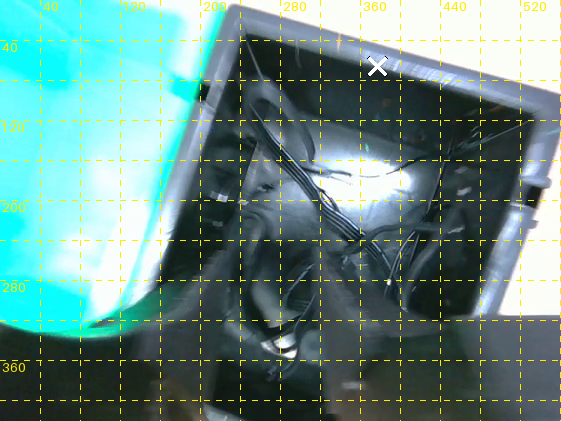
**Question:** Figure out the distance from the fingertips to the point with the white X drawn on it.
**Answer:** 85 mm

